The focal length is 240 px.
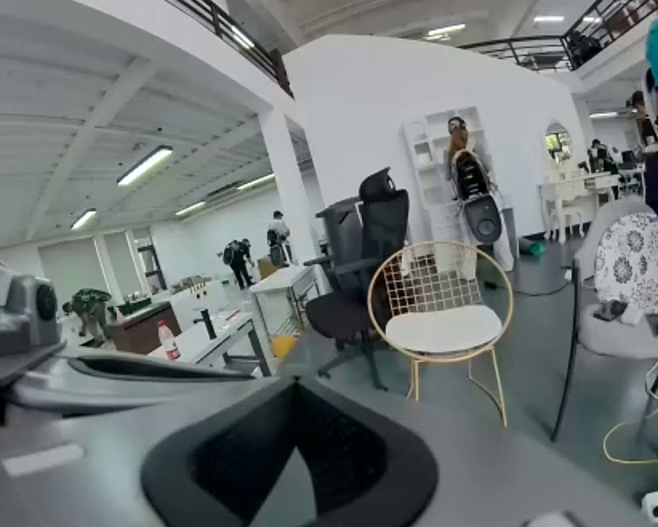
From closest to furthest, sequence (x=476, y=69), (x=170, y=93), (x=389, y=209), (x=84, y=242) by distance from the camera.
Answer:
(x=389, y=209)
(x=170, y=93)
(x=476, y=69)
(x=84, y=242)

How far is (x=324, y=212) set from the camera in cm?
216.1

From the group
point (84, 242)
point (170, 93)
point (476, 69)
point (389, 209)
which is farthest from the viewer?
point (84, 242)

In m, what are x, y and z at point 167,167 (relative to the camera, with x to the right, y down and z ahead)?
(-2.722, -1.661, 3.396)

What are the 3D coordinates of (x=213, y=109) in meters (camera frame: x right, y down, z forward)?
(-1.351, -1.879, 2.412)

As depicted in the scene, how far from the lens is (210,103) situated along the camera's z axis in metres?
2.271

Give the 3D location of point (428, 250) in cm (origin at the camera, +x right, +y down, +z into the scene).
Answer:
(130.1, -16.5, 309.5)

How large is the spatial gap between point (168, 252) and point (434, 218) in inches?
206.15

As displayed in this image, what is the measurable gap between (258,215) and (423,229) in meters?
3.447

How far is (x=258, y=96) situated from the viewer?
6.875ft

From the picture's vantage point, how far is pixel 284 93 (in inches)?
109.92

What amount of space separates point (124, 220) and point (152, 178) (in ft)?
4.793

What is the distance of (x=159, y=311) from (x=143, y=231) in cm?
297.4

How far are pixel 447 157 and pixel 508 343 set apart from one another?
167.4 centimetres

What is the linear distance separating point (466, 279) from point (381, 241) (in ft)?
4.853

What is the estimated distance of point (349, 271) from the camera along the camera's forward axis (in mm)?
1009

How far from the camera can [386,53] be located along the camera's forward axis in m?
2.650

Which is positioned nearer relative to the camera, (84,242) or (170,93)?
(170,93)

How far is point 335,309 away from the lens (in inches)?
52.87

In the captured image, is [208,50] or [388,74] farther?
[388,74]

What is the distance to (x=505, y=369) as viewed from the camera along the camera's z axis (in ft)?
3.555

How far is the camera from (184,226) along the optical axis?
496.3cm

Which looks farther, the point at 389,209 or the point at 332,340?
the point at 332,340
